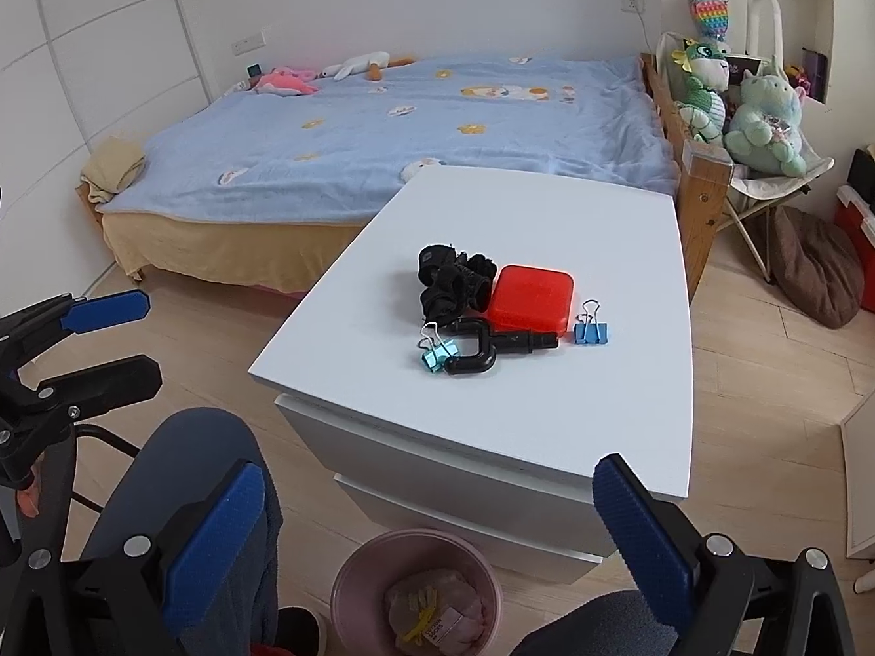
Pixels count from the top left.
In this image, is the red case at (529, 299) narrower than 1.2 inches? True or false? False.
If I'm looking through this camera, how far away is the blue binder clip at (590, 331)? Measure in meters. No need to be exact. 0.29 meters.
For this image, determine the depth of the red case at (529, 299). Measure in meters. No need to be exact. 0.30 meters.
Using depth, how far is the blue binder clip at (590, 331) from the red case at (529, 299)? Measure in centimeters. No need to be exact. 5 centimeters.
